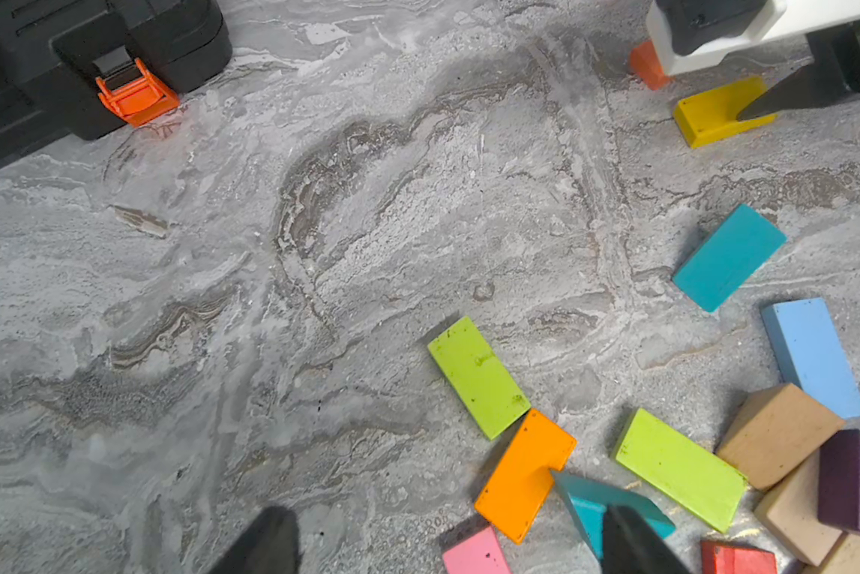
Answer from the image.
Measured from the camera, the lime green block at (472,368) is 29 centimeters away.
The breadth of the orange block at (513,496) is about 3 centimeters.
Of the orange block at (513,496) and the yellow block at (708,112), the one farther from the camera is the yellow block.
